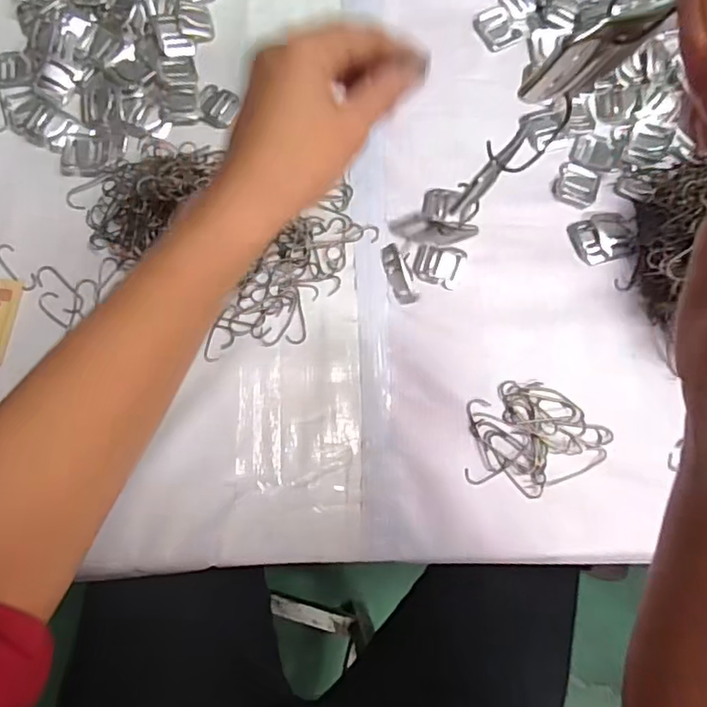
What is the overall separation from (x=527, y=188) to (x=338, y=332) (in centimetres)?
17.9

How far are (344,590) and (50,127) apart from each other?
98.3cm

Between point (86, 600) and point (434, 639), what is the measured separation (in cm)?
26.8

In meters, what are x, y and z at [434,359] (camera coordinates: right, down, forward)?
(0.056, 0.004, 0.403)

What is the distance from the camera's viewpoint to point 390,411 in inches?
15.47

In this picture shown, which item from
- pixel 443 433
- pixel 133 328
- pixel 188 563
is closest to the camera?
pixel 133 328

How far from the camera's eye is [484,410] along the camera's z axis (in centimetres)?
39.5

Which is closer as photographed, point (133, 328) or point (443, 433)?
point (133, 328)

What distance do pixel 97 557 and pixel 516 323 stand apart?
319 millimetres

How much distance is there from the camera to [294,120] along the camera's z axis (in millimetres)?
229

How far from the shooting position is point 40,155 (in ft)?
1.30

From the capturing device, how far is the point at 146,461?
1.172ft

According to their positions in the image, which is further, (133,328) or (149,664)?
(149,664)

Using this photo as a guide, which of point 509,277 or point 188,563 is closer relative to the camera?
point 188,563

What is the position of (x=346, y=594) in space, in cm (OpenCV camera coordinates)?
(-1.6, 46.6, 112.4)

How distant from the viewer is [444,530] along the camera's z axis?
14.83 inches

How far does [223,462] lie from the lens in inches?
14.69

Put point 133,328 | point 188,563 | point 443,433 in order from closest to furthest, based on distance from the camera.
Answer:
1. point 133,328
2. point 188,563
3. point 443,433

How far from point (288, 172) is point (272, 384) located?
0.19 metres

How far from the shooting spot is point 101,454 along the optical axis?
8.92 inches

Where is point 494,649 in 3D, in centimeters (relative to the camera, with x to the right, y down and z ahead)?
(10.4, 22.0, 44.4)

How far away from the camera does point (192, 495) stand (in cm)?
36.2

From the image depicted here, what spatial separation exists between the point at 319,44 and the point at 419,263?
0.20 metres
